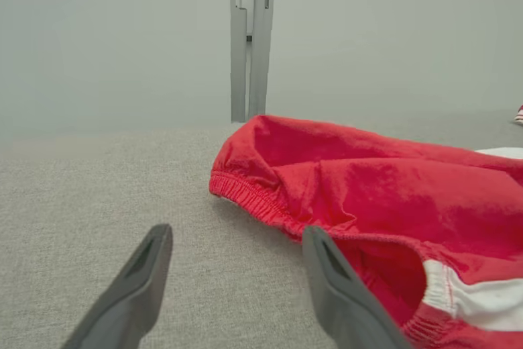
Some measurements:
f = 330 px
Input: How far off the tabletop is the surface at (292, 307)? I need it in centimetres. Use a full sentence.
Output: Measured up from the tabletop, the surface at (292, 307) is at 0.0 cm.
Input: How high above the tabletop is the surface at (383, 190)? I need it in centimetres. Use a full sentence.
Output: Measured up from the tabletop, the surface at (383, 190) is at 5.6 cm.
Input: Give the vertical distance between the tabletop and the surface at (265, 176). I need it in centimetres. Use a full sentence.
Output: The surface at (265, 176) is 4.4 cm above the tabletop.
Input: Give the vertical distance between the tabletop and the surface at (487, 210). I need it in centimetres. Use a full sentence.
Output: Measured up from the tabletop, the surface at (487, 210) is at 6.1 cm.
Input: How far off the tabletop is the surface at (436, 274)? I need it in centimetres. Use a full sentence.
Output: Measured up from the tabletop, the surface at (436, 274) is at 5.9 cm.
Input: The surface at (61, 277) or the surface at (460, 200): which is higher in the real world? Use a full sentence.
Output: The one that's higher is the surface at (460, 200).
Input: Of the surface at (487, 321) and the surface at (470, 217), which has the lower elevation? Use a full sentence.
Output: Of the surface at (487, 321) and the surface at (470, 217), the surface at (487, 321) is lower.
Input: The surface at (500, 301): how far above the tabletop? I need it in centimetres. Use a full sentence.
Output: The surface at (500, 301) is 4.6 cm above the tabletop.
